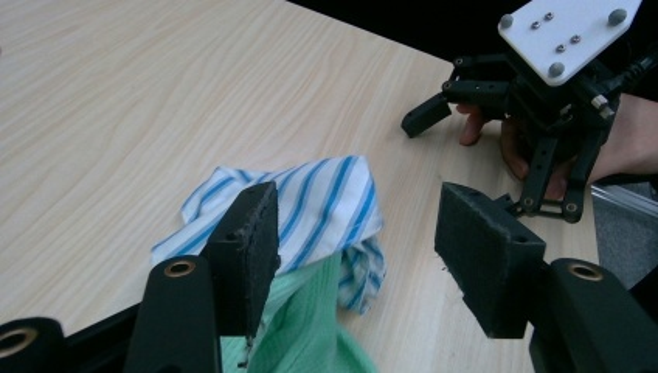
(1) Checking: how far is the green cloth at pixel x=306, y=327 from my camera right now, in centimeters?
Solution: Around 17.7 centimeters.
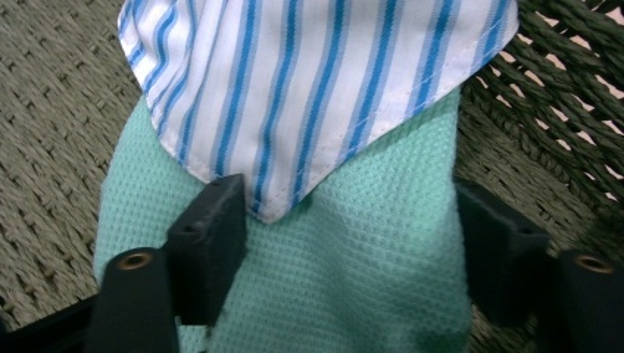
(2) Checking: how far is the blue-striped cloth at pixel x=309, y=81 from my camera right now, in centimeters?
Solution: Around 8.5 centimeters.
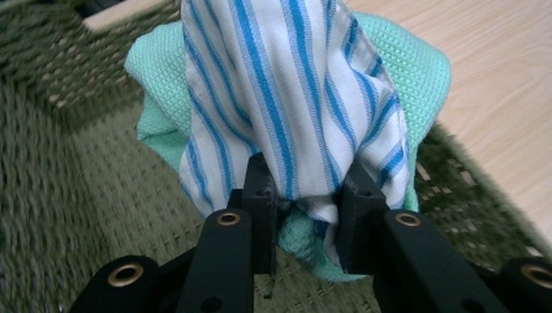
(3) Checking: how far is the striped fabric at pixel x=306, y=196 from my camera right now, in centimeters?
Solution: Around 8.8 centimeters.
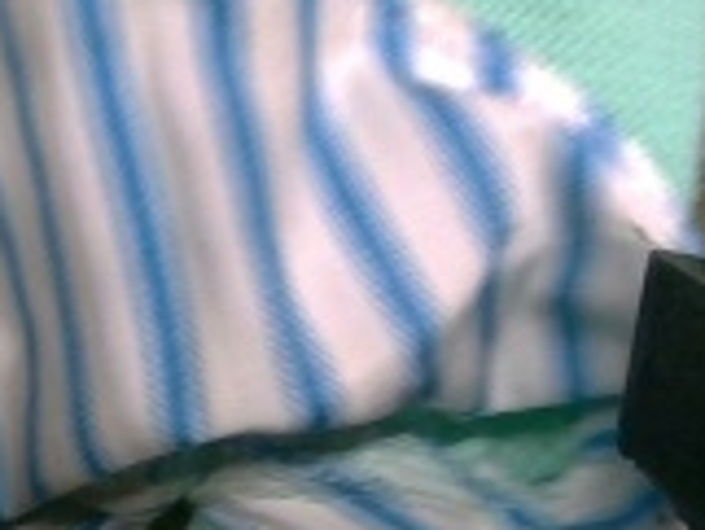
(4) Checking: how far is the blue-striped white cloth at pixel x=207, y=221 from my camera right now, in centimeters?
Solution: Around 11.0 centimeters.
